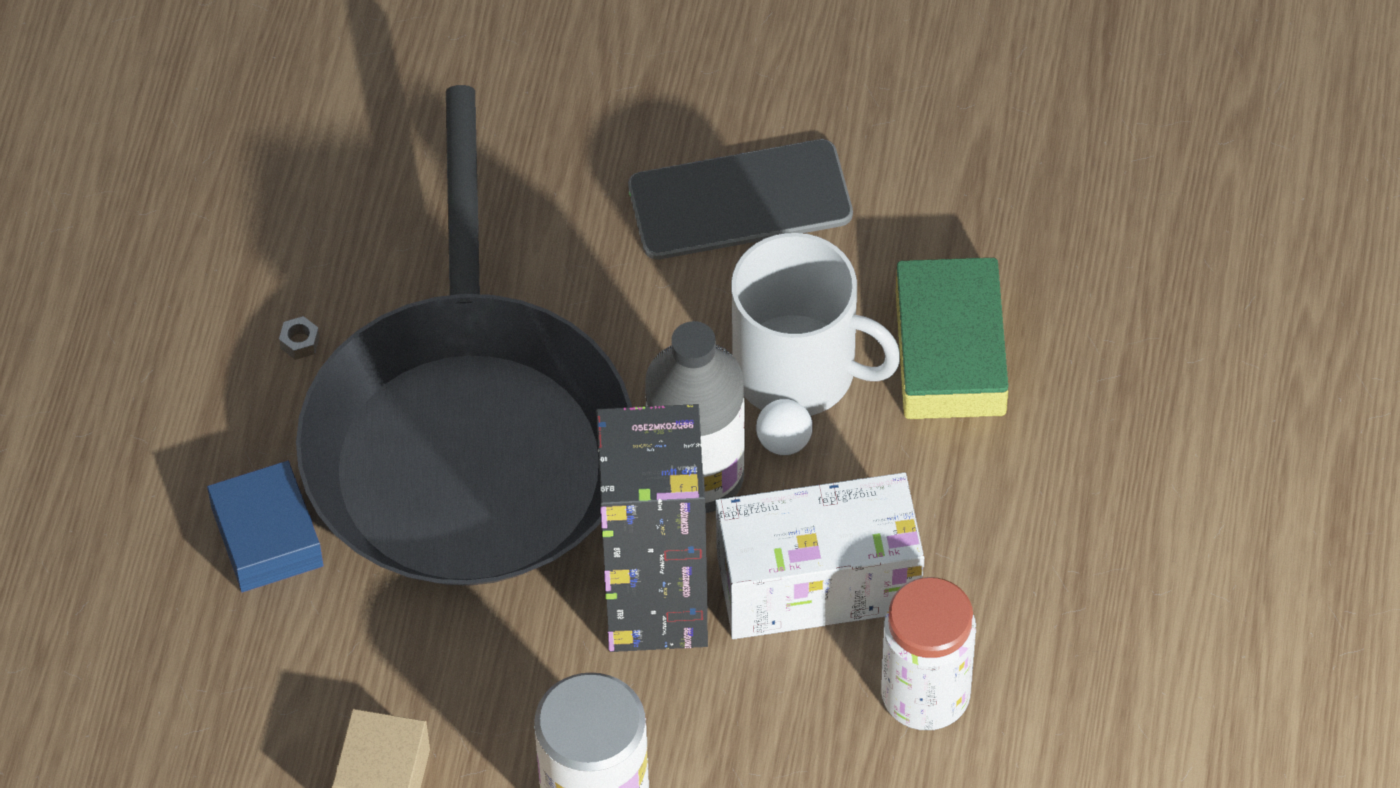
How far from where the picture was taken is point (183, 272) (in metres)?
3.381

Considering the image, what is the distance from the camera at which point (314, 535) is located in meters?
3.224

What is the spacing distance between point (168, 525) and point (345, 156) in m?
0.337

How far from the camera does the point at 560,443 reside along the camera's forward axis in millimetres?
3296

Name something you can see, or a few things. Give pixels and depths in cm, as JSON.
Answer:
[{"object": "can", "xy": [591, 734], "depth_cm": 305.3}]

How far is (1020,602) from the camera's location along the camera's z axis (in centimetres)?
322.8

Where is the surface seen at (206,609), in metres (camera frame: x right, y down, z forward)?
(-0.347, 0.152, 3.232)

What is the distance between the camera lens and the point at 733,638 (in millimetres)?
3214

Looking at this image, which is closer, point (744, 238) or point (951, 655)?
point (951, 655)

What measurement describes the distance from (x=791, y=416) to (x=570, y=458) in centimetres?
16.2

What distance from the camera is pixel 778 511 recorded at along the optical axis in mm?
3179

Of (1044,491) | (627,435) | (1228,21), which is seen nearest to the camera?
(627,435)

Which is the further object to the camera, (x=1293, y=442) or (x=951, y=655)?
(x=1293, y=442)

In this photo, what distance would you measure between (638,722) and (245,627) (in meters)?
0.329

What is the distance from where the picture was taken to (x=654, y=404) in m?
3.170

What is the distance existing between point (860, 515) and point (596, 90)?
0.464m

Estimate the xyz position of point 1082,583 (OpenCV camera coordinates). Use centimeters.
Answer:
(26.9, 13.3, 323.5)

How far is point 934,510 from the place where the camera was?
10.721 feet
